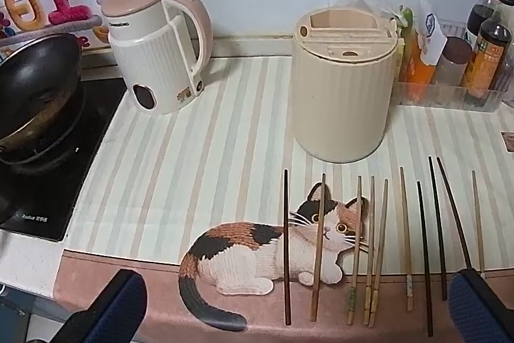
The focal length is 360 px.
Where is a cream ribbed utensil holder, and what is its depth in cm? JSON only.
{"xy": [344, 92], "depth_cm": 46.2}
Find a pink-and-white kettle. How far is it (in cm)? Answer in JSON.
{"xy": [161, 47], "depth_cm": 56.2}
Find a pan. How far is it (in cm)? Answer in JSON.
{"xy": [22, 92], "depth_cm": 62.1}
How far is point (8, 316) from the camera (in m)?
0.983
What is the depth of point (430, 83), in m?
0.614
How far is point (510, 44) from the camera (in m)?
0.543
